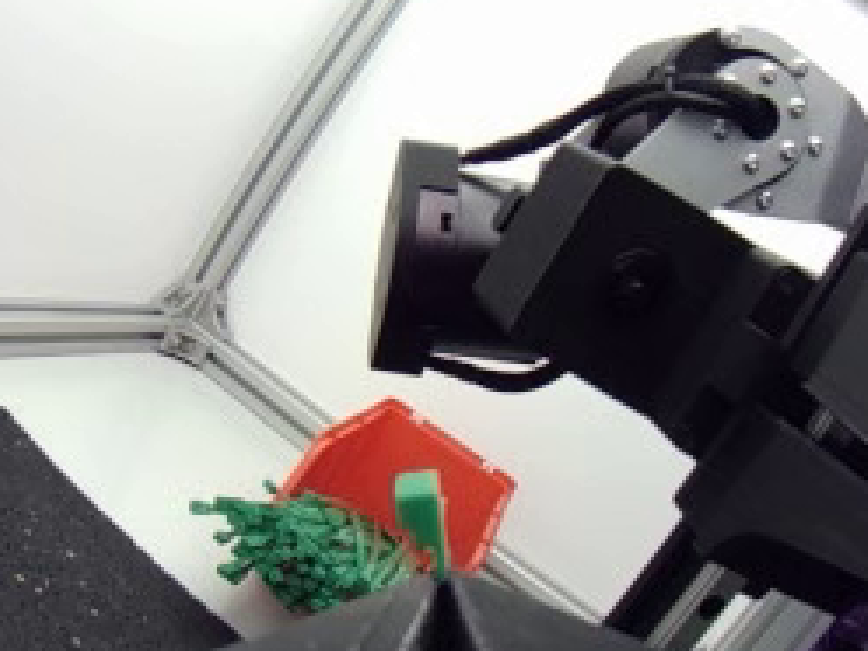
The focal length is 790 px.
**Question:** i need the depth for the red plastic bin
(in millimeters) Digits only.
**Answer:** 691

